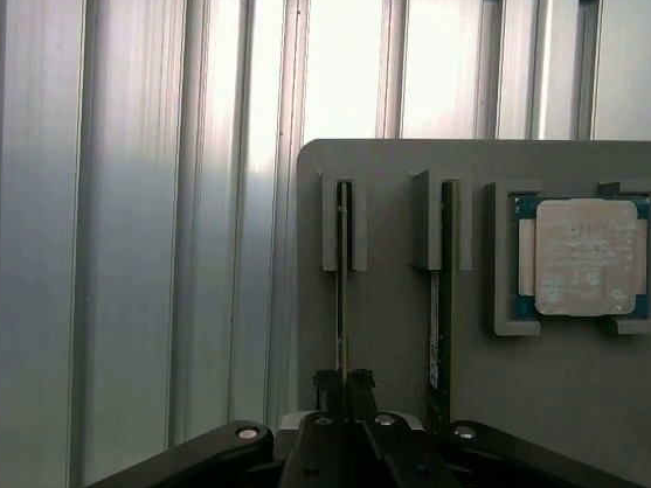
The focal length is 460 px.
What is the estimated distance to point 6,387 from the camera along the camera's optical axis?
18.3cm

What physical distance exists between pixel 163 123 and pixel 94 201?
42mm

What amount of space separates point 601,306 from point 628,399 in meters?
0.05

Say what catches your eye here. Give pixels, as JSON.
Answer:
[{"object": "ram", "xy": [341, 297]}]

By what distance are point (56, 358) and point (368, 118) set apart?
0.16m

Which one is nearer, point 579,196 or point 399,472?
point 399,472

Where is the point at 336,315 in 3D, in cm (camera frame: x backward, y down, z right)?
(-17.7, 2.8, 0.4)

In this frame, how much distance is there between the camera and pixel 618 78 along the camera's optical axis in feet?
0.63

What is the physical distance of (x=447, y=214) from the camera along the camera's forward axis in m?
0.16

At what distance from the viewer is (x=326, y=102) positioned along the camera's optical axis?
0.19 m

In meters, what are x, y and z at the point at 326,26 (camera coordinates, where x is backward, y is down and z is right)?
(-0.186, -0.088, 0.000)

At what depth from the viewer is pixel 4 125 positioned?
0.593ft

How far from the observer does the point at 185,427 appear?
7.33 inches

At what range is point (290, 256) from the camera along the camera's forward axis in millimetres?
186

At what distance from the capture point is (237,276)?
186mm

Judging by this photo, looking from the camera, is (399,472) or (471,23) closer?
(399,472)

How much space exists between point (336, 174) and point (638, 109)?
0.427 feet
